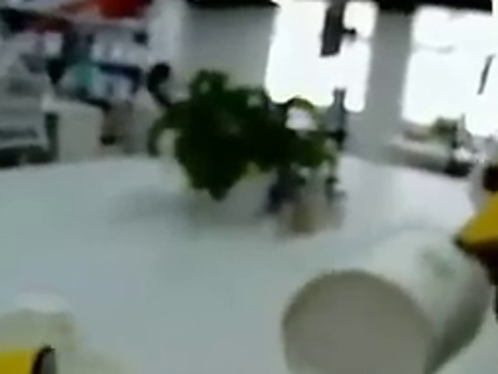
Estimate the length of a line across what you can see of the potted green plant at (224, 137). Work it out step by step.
Actual size ~ 33.9 cm
Opposite edges: (159, 116), (314, 168)
Apparent size = sqrt((314 - 159)**2 + (168 - 116)**2) = 163 px
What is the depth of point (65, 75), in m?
3.732
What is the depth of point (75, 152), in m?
2.921
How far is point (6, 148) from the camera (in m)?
2.429
